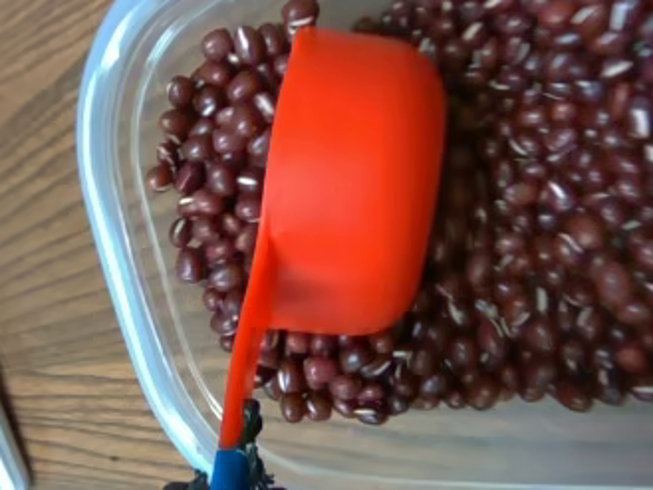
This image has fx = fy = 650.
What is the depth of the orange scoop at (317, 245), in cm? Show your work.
Actual size ≈ 3.0 cm
Edges: (259, 235), (422, 264)
Size in the image = √((422 − 259)² + (264 − 235)²) = 166 px
Depth = focal length × actual size / size in the image = 650 × 3.0 / 166 = 11.7 cm
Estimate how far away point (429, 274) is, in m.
0.131
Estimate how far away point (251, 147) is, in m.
0.134
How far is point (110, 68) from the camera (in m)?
0.128
